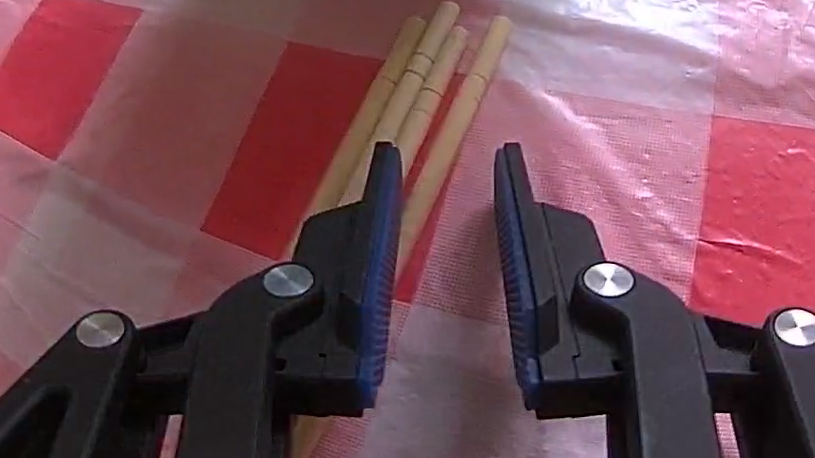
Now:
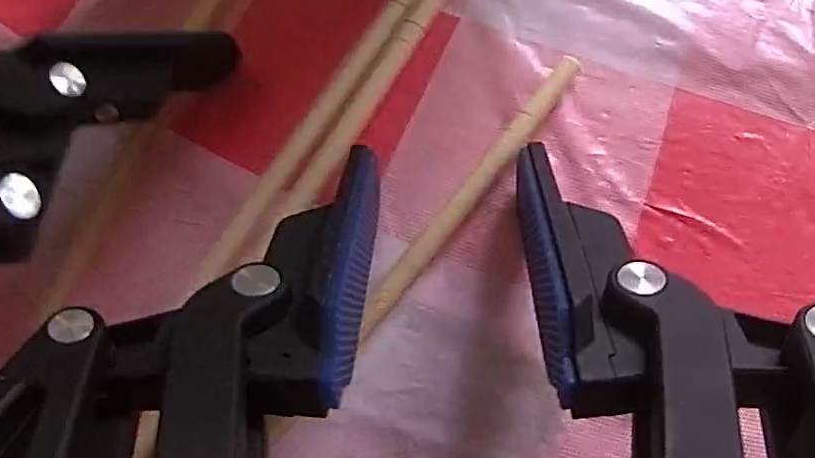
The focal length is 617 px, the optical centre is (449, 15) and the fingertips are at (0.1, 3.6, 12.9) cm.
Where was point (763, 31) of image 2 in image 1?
[791, 41]
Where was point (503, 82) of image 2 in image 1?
[537, 138]
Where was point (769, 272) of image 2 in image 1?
out of view
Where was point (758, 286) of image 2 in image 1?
out of view
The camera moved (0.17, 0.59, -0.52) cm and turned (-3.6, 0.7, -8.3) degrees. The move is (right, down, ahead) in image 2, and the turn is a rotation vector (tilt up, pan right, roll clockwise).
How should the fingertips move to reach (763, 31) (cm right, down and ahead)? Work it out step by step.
Match in image 1: (791, 41)
Lens distortion: too large to triangulate
Depth ≈ 14.6 cm
Right of the camera ≈ 8.2 cm
Down from the camera ≈ 0.4 cm
Offset = (right, down, depth) - fingertips = (8.2, 0.4, 14.6) - (0.1, 3.6, 12.9) = (8.1, -3.2, 1.7) cm
If I closed now, would that point be between the fingertips? no
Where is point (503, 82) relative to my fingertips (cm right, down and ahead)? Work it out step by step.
Match in image 1: (537, 138)
Lens distortion: small
Corrected for the turn = (537, 138) rotated by (3.6, -0.7, 8.3) degrees = (513, 109)
Parallax in y = 109 - 82 = 27 px
Pixels from centre = 109 - 15 = 94 px
Depth = (focal length × move down - pixels from centre × move ahead) / parallax = (617 × 0.59 - 94 × (-0.52)) / 27 = (364.03 - (-48.88)) / 27 = 412.91 / 27 = 15.3 cm
Right of the camera = (x - centre x) × depth / focal length = (503 - 449) × 15.3 / 617 = 1.3 cm
Down from the camera = (y - centre y) × depth / focal length = (82 - 15) × 15.3 / 617 = 1.7 cm
Offset = (right, down, depth) - fingertips = (1.3, 1.7, 15.3) - (0.1, 3.6, 12.9) = (1.2, -1.9, 2.4) cm
If I closed now, would that point be between the fingertips? no
